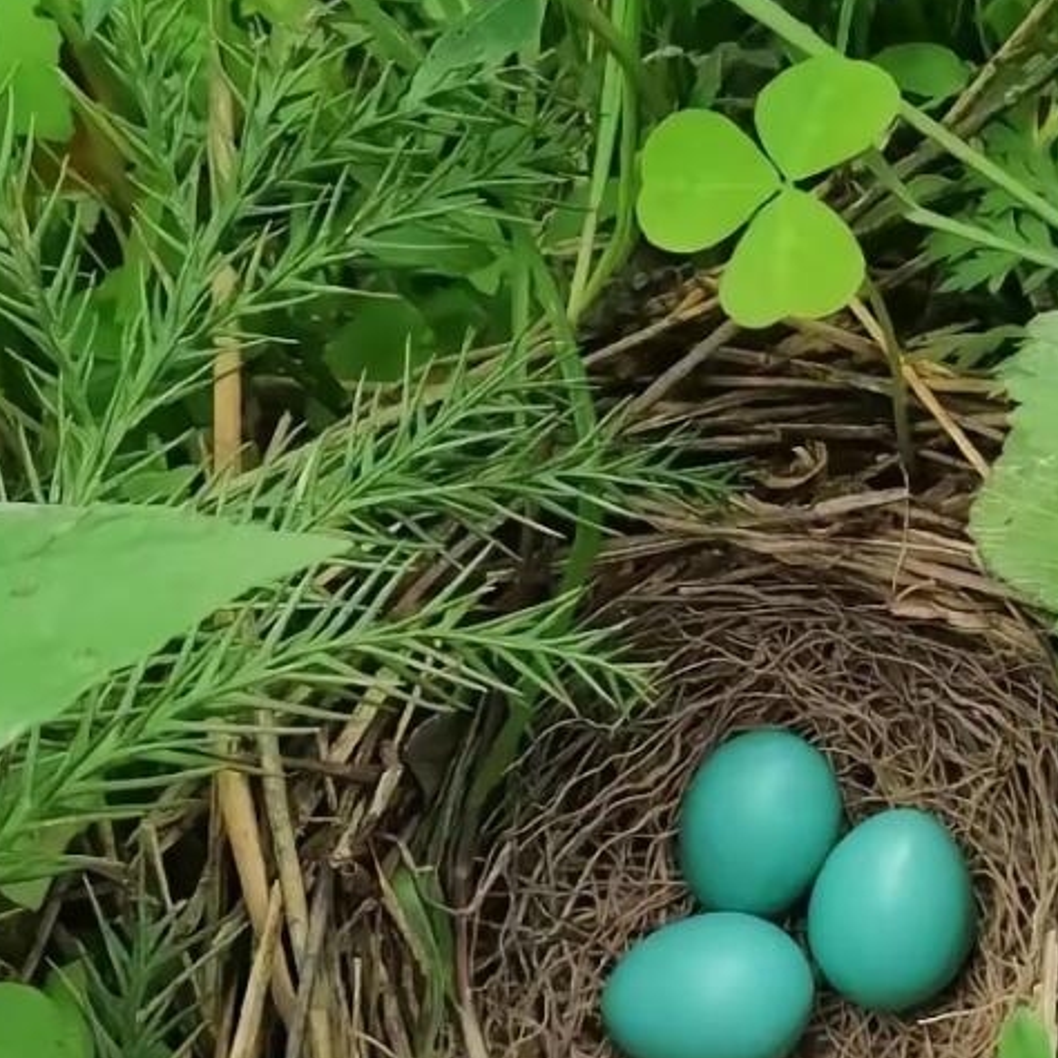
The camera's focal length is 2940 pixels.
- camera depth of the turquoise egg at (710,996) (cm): 34.1
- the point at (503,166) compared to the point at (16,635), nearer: point at (16,635)
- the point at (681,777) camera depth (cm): 36.5
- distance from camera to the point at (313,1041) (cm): 29.6
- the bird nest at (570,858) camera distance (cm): 36.0
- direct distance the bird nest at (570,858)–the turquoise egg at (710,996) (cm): 3.0
